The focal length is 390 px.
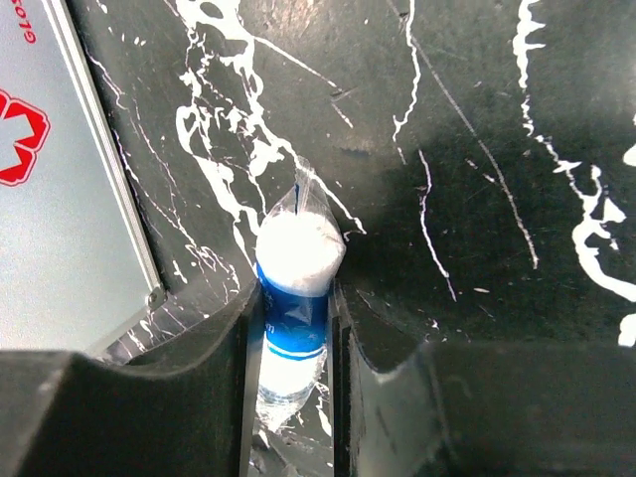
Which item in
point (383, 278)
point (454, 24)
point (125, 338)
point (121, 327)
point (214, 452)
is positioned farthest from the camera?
point (125, 338)

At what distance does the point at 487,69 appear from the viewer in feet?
0.306

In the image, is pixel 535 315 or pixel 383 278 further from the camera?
pixel 383 278

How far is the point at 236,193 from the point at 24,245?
9.4cm

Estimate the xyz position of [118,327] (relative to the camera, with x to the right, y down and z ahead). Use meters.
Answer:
(-0.115, 0.049, 0.223)

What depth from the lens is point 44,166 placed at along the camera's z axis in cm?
16.5

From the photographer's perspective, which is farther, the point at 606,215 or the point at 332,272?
the point at 332,272

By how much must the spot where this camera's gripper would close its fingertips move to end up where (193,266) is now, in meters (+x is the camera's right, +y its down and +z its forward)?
(-0.062, -0.003, 0.068)

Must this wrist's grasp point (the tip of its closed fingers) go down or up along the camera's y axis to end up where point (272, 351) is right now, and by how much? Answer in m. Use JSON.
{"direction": "down", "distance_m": 0.025}

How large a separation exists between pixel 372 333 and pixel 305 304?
0.159 feet

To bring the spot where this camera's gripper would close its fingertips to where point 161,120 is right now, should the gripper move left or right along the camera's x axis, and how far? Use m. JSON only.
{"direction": "left", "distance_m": 0.059}

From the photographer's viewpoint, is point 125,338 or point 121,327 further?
point 125,338

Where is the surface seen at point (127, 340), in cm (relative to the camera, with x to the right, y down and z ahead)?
(-17.2, 8.8, 34.9)

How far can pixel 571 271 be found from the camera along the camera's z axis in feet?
0.354

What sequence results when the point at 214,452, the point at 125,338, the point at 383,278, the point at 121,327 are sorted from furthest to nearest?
1. the point at 125,338
2. the point at 121,327
3. the point at 383,278
4. the point at 214,452

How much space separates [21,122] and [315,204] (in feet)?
0.405

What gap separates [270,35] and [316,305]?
88mm

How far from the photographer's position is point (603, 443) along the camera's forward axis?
0.030 m

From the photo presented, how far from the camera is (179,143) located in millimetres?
168

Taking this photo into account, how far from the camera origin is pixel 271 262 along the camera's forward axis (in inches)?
5.03

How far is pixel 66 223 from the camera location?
0.180m

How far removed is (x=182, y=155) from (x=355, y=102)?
0.294 feet

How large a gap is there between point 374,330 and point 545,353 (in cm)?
5.9

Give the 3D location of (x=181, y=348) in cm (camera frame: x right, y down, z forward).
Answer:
(-2.8, 2.2, 8.0)

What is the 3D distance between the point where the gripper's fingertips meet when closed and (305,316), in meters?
0.015

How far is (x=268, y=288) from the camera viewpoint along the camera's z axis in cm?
13.4

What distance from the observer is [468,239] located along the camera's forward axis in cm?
12.0
